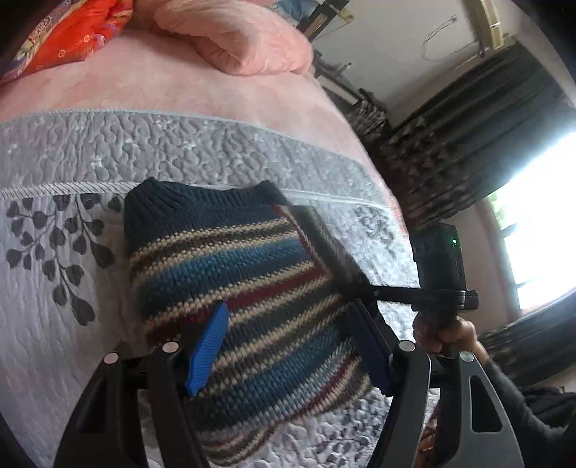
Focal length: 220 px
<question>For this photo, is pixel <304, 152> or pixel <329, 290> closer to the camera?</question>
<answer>Pixel <329, 290>.</answer>
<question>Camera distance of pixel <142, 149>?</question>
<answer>8.8 inches.</answer>
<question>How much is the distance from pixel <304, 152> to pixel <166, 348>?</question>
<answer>17.4 inches.</answer>
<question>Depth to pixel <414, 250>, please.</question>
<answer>10.0 inches.</answer>
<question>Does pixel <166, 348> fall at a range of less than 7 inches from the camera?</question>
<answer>Yes.</answer>
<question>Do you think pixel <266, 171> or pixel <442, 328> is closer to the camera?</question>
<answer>Pixel <442, 328>.</answer>
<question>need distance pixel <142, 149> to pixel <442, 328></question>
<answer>16.7 inches.</answer>
